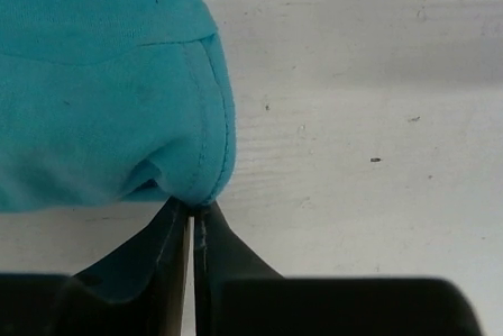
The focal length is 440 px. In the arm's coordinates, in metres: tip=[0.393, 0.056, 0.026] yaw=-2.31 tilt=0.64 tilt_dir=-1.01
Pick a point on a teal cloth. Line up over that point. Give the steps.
Teal cloth: at (39, 67)
Going straight down, the gripper lands at: (187, 189)
Offset right in the picture ~ -0.046 m
Offset up in the picture ~ 0.045 m
Picture right, in the arm's axes = (cos(yaw), sin(yaw)) = (cos(-2.31), sin(-2.31)) = (-0.674, -0.739)
Picture up, in the arm's axes = (-sin(yaw), cos(yaw)) = (0.739, -0.674)
Move = offset right * picture right + offset up * picture up = -0.046 * (-0.674, -0.739) + 0.045 * (0.739, -0.674) = (0.064, 0.004) m
New position = tip + move = (0.393, 0.056) + (0.064, 0.004) = (0.457, 0.060) m
Distance to move = sqrt(0.064**2 + 0.004**2) = 0.064 m
Lined up already (within 0.02 m)? 0.064 >= 0.02, so no
